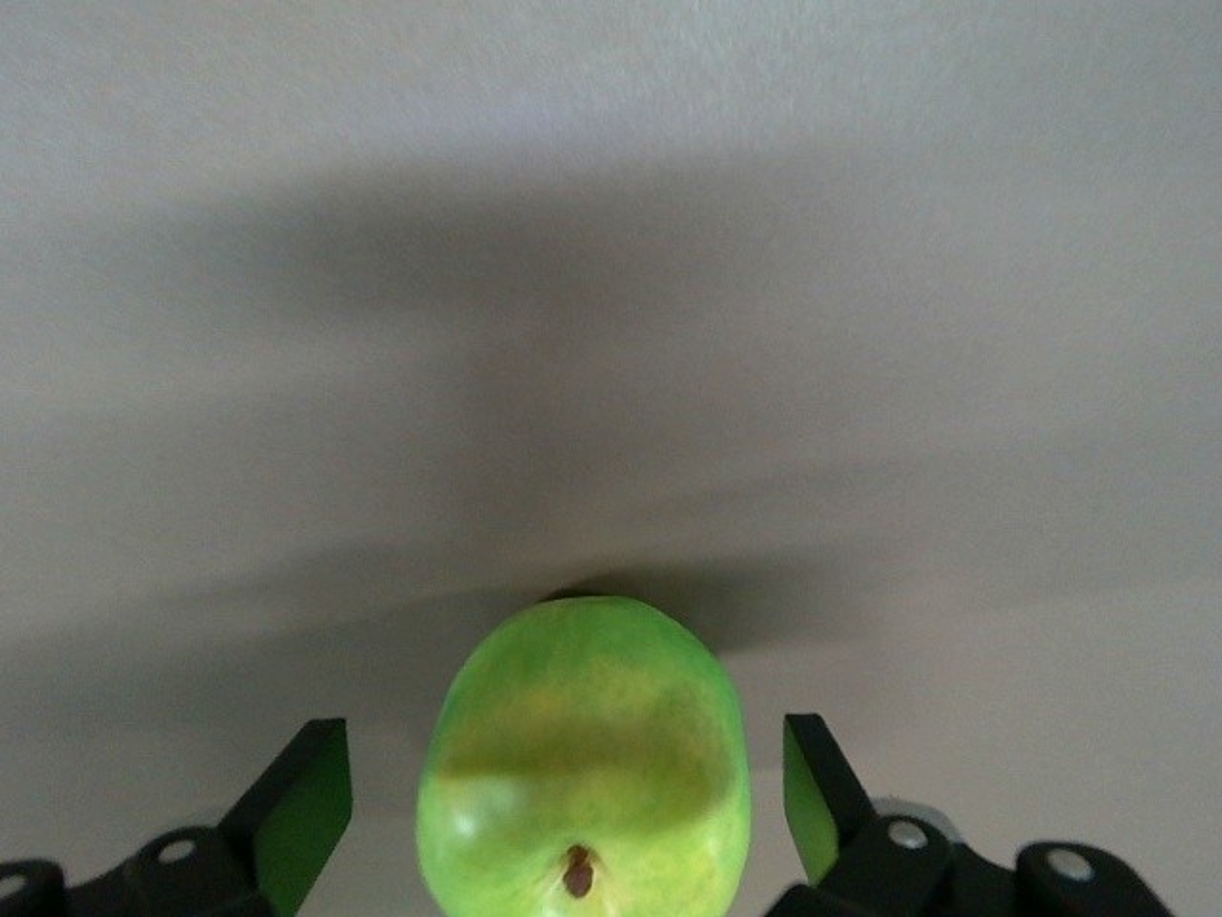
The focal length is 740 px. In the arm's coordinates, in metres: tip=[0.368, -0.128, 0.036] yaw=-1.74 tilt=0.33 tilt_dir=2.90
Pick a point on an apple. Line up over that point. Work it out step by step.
Apple: pixel (583, 767)
Spot straight below the gripper: (566, 730)
Gap right in the picture ≈ 0.005 m
Gap up in the picture ≈ 0.003 m
Picture right, in the arm's axes = (cos(yaw), sin(yaw)) = (cos(-1.74), sin(-1.74)) = (-0.168, -0.986)
Picture up, in the arm's axes = (-sin(yaw), cos(yaw)) = (0.986, -0.168)
Move = gap right × picture right + gap up × picture up = 0.005 × (-0.168, -0.986) + 0.003 × (0.986, -0.168) = (0.002, -0.005) m
New position = tip + move = (0.368, -0.128) + (0.002, -0.005) = (0.370, -0.133) m
Distance to move = √(0.002² + (-0.005)²) = 0.005 m
Lined up before moving (within 0.02 m)? 0.005 < 0.02, so yes
